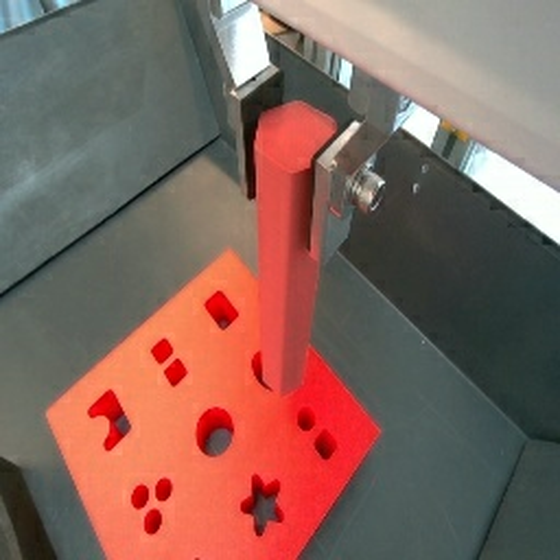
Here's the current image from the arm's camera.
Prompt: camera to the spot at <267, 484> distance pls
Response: About 12.0 in

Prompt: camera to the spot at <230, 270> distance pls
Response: About 15.9 in

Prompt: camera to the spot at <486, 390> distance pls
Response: About 15.5 in

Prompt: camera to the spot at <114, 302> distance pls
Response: About 17.2 in

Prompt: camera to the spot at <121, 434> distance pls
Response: About 13.7 in

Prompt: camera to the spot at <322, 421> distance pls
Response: About 13.0 in

